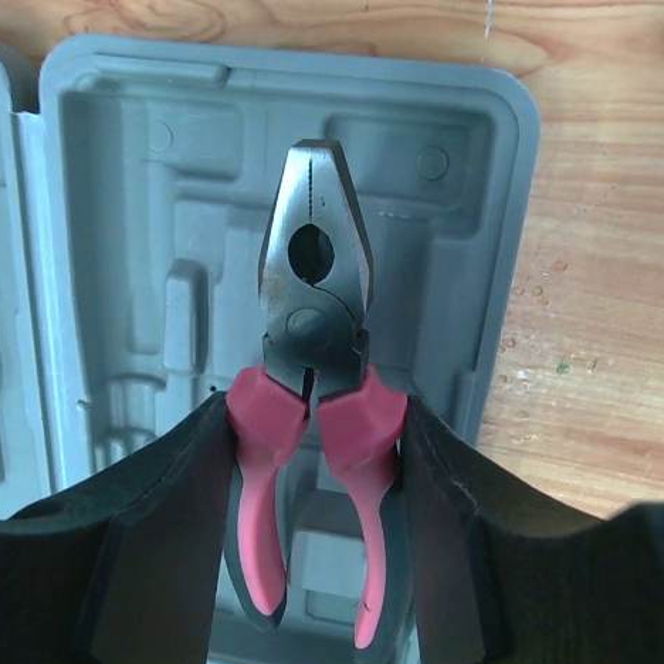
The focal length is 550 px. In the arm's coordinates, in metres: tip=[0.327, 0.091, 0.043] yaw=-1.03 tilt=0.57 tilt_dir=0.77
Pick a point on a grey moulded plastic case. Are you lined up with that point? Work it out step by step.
Grey moulded plastic case: pixel (81, 220)
Where the gripper would land: (319, 409)
Offset right in the image ≈ -0.068 m
Offset up in the image ≈ 0.048 m
Image right, in the arm's axes = (cos(yaw), sin(yaw)) = (cos(-1.03), sin(-1.03)) = (0.515, -0.857)
Image up, in the arm's axes = (-sin(yaw), cos(yaw)) = (0.857, 0.515)
Move = offset right × image right + offset up × image up = -0.068 × (0.515, -0.857) + 0.048 × (0.857, 0.515) = (0.006, 0.083) m
Target = tip + move = (0.327, 0.091) + (0.006, 0.083) = (0.333, 0.174) m
Distance to move = √(0.006² + 0.083²) = 0.083 m
Lined up (within 0.02 m)? 0.083 ≥ 0.02, so no
